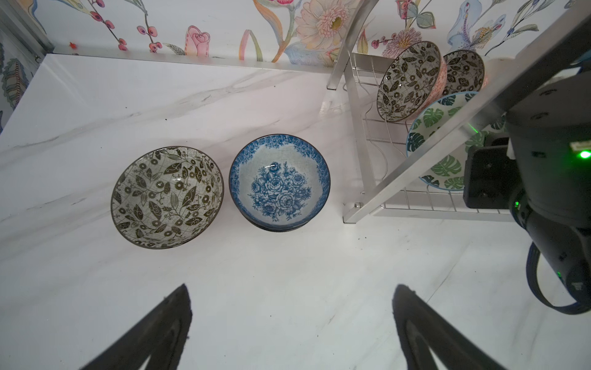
whats the distance to the blue-and-white bowl located at 279,181 from the gripper fingers Answer: 20.1 centimetres
teleop check: sideways distance from claw to the black-and-white bowl located at 166,197? Answer: left 16.5 centimetres
Checking: how far is the black-and-white bowl located at 166,197 from my camera right now? Answer: 27.2 centimetres
